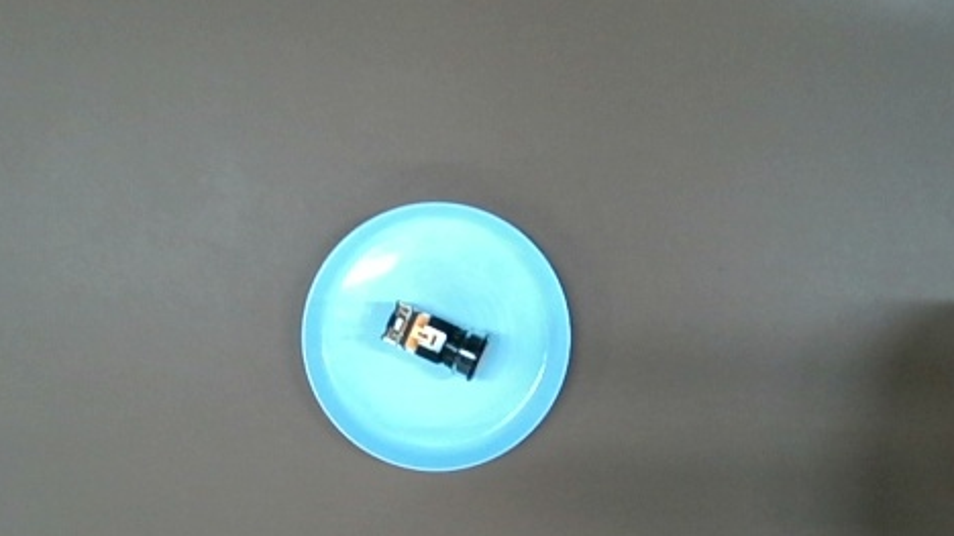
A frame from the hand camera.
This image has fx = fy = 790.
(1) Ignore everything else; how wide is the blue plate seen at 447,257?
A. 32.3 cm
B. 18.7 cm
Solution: B.
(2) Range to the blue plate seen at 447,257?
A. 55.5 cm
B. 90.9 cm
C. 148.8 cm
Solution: A.
